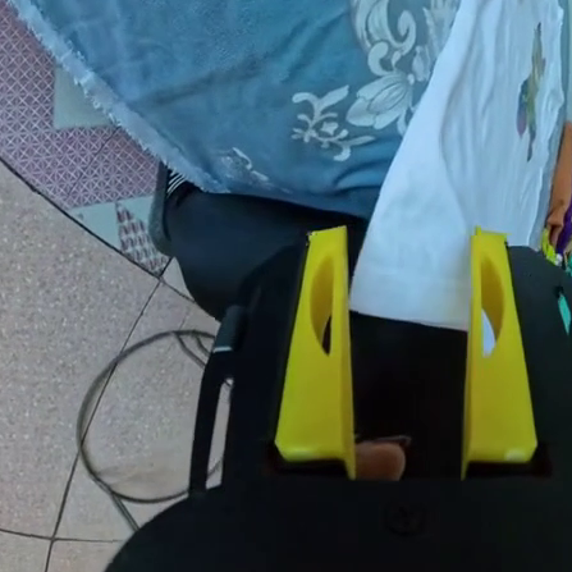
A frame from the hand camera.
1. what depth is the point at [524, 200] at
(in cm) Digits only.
44.1
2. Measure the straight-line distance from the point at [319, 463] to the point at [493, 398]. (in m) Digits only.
0.038
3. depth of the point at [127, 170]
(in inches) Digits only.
20.3
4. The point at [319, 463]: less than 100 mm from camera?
yes
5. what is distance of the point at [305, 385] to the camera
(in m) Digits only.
0.077
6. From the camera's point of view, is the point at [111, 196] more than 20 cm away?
yes
